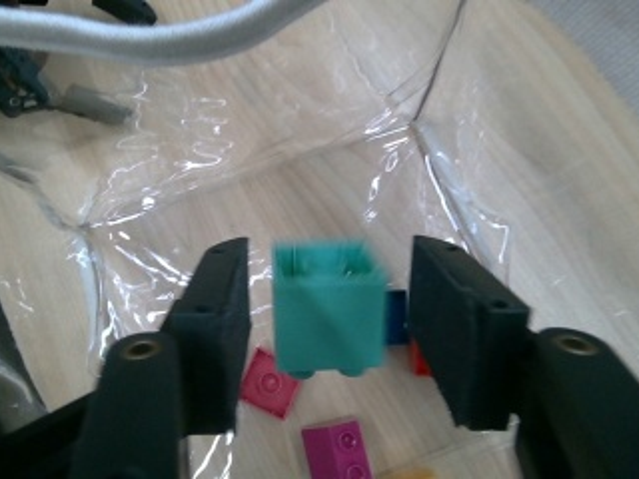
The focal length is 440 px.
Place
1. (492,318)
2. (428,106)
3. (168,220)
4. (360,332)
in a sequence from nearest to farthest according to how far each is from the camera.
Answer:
(492,318) < (360,332) < (168,220) < (428,106)

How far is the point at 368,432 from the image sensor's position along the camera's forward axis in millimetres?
253

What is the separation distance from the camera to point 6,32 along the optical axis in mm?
81

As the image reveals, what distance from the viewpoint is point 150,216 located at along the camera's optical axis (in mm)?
281

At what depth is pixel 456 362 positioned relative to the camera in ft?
0.264

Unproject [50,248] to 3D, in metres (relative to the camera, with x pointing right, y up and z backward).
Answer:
(-0.177, -0.006, -0.275)

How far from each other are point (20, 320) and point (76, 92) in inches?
5.85

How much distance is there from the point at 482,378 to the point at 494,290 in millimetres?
15

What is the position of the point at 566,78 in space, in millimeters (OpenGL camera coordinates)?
(168, 110, -306)

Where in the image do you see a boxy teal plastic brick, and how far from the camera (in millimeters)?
[328,308], 93 millimeters

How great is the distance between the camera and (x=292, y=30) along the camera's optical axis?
0.314 meters

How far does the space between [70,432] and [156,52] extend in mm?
67

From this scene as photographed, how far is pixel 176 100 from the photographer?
301mm

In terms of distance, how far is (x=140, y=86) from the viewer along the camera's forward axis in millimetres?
303

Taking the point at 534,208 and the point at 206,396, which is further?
the point at 534,208

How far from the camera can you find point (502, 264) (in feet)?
0.908

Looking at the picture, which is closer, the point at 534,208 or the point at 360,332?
the point at 360,332

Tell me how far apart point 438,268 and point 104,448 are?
66mm
